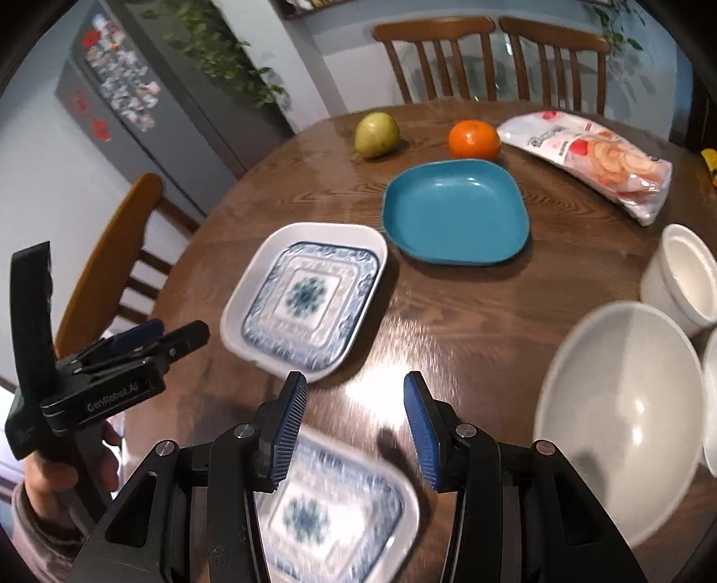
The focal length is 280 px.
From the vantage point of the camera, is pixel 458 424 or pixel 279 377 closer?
pixel 458 424

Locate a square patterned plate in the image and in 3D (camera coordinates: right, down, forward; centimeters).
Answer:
(305,301), at (-4.7, -0.6, 25.2)

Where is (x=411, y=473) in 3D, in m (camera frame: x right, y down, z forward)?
(0.037, 0.110, 0.157)

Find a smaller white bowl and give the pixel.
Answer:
[681, 274]

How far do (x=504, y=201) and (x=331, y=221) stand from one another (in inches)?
7.22

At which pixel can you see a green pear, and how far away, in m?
(377, 135), 0.293 m

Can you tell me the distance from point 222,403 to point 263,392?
5.2 centimetres

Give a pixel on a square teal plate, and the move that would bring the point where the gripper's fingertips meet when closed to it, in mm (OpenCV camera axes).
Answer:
(455, 213), offset (93, -125, 111)

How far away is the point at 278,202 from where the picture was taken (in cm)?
35.8

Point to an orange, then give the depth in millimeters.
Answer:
[474,140], 230 millimeters

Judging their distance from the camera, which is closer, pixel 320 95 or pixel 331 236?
pixel 331 236

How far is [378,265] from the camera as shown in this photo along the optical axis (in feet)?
0.79

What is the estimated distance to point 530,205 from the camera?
0.22 meters

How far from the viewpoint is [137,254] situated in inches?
16.36

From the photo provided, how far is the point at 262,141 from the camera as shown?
1070 millimetres

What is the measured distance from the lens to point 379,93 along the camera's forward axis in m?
1.03

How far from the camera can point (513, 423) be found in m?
0.15

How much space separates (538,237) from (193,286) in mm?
416

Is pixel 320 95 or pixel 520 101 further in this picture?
pixel 320 95

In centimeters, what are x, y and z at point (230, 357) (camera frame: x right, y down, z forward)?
(-12.7, 5.0, 25.5)

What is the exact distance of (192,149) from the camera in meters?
0.85

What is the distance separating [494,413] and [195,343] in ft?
0.68

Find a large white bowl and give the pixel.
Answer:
(623, 417)
